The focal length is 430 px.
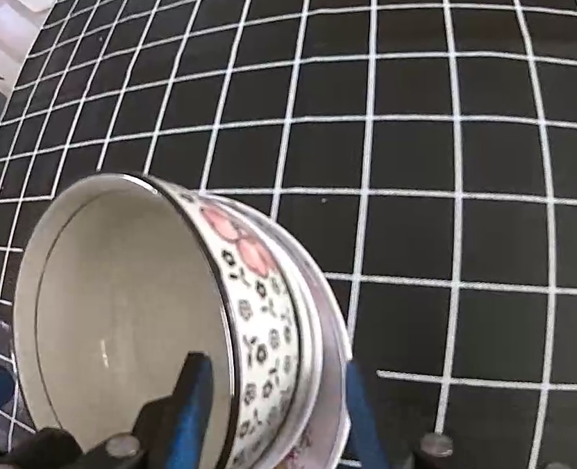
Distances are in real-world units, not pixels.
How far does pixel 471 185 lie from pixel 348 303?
0.09m

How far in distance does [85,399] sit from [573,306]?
224 millimetres

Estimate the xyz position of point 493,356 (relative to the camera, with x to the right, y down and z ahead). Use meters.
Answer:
(0.096, 0.056, 0.176)

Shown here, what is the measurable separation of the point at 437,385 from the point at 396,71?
179 mm

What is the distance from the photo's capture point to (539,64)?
20.9 cm

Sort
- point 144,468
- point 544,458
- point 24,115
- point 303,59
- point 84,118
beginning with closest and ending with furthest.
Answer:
1. point 144,468
2. point 544,458
3. point 303,59
4. point 84,118
5. point 24,115

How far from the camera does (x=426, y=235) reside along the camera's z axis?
20.5 centimetres

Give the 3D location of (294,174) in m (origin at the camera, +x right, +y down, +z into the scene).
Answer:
(0.003, -0.034, 0.241)

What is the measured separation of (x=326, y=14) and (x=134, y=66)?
0.17 metres

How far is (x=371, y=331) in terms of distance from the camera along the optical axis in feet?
0.66

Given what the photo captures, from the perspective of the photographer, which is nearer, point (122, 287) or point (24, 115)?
point (122, 287)

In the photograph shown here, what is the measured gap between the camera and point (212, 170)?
0.859 feet

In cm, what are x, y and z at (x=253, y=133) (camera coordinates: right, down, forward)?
(-2.1, -6.3, 26.0)

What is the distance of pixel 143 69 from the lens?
321 millimetres

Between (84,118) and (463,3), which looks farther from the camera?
(84,118)

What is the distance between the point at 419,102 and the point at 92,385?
0.723 ft

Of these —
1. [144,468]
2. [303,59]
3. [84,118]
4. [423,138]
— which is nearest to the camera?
[144,468]

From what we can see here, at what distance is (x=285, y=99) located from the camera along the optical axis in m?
0.26

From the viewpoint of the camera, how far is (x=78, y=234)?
0.14 metres

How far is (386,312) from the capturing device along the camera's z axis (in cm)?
20.0

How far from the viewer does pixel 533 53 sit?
8.36 inches

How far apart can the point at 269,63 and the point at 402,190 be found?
0.13 m

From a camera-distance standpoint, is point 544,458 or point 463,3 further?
point 463,3
